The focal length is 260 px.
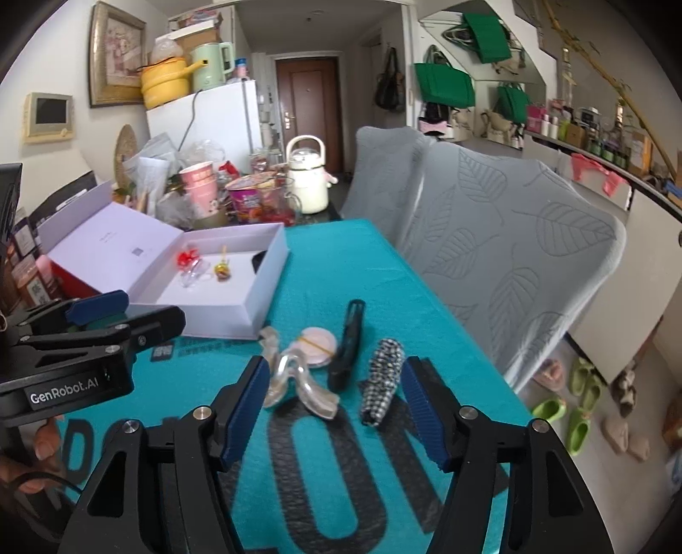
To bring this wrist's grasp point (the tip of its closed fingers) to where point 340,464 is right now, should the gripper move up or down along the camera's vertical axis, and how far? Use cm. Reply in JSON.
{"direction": "down", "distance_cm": 11.6}

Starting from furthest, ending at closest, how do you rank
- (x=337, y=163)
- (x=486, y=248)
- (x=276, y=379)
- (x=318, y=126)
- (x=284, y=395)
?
1. (x=337, y=163)
2. (x=318, y=126)
3. (x=486, y=248)
4. (x=284, y=395)
5. (x=276, y=379)

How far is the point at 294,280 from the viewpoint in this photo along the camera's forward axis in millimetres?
413

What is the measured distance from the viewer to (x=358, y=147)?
0.926 m

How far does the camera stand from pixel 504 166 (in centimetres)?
38.5

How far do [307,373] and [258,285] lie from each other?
14.8cm

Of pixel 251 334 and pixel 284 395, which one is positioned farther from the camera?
pixel 251 334

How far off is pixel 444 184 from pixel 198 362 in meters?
0.536

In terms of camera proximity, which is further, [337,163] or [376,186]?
[337,163]

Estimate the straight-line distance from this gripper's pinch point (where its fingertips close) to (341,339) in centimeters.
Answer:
18.4

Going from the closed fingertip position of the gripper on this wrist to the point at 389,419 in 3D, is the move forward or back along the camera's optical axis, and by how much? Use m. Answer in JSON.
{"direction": "forward", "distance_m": 0.098}

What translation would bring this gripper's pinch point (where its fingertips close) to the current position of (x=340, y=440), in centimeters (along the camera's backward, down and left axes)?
(-8.6, 10.1, -0.4)

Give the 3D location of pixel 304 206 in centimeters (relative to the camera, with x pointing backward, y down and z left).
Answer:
(-61.9, -20.8, 7.5)

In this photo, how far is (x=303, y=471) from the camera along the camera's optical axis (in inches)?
7.52

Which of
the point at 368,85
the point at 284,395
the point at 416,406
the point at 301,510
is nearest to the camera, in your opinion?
the point at 416,406

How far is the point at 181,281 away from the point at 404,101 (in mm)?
2043

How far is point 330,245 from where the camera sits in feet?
1.588

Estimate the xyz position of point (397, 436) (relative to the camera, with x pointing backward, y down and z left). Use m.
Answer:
(-0.213, 0.135, -0.058)

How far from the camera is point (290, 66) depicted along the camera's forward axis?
2.713m

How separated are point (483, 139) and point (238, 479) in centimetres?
251.4

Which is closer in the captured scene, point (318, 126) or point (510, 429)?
point (510, 429)

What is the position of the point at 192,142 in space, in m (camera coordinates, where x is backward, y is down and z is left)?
(-0.873, -0.639, 0.615)

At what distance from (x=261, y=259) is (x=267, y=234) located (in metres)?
0.061

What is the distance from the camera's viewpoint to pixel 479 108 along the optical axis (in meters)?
1.582

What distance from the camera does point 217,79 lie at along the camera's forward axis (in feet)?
2.546

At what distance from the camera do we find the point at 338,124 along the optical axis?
341.8 centimetres

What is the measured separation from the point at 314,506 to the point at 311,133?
415.1 cm
